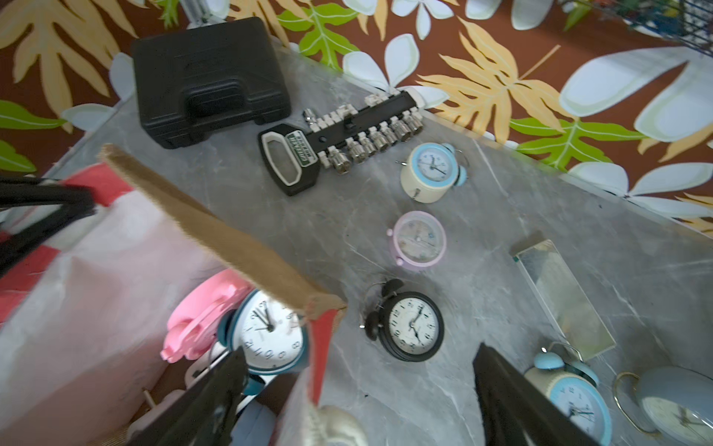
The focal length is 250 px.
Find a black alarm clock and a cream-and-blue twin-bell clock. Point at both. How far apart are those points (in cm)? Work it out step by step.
Black alarm clock: pixel (404, 322), depth ≈ 34.1 cm
Cream-and-blue twin-bell clock: pixel (432, 172), depth ≈ 40.5 cm
Gap across the image ≈ 21.0 cm
Depth gap = 40.5 - 34.1 = 6.4 cm
Total distance = sqrt(gap across the image^2 + depth gap^2) = sqrt(21.0^2 + 6.4^2) = 22.0 cm
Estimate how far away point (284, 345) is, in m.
0.249
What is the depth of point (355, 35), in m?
0.472
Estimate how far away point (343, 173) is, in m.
0.446
